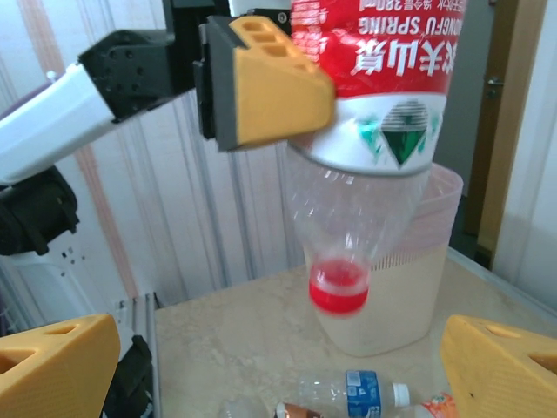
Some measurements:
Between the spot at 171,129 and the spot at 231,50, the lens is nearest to the spot at 231,50.
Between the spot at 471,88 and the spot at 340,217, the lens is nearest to the spot at 340,217.
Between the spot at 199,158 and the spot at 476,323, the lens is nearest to the spot at 476,323.
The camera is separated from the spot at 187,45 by 25.4 centimeters.
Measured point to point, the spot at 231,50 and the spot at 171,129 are 63.7 centimeters apart.
